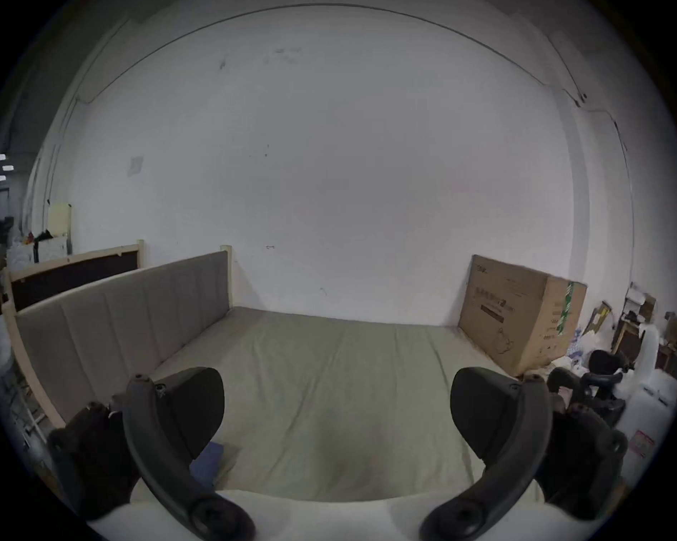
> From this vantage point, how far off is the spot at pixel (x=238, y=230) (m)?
I'd estimate 1.114m.
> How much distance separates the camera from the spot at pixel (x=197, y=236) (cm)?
Roughly 112.1cm from the viewpoint.
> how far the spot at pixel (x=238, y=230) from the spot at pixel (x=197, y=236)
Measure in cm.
It's about 32.8cm.
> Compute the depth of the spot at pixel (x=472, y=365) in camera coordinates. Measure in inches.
The camera is 29.8in from the spot at pixel (x=472, y=365).
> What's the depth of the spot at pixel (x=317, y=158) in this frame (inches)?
Looks like 40.4in.
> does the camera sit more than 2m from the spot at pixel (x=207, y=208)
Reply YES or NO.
NO.
